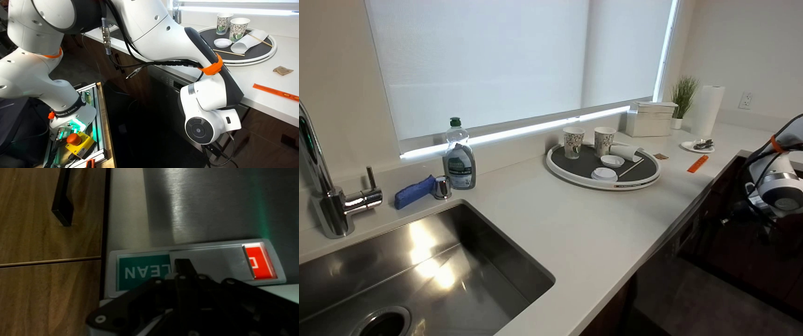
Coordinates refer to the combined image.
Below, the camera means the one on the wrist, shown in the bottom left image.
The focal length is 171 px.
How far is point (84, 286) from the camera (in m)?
0.202
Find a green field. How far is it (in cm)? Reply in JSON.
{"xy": [140, 277], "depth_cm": 17.8}
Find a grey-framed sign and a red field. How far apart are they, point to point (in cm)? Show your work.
Grey-framed sign: at (198, 256), depth: about 18.5 cm
Red field: at (264, 261), depth: about 17.9 cm
Offset in the image plane: about 6.7 cm
Depth offset = 18.5 - 17.9 = 0.6 cm
Straight-line distance = sqrt(offset in the image plane^2 + depth offset^2) = sqrt(6.7^2 + 0.6^2) = 6.7 cm
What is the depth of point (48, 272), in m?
0.212
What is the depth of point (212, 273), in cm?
17.7
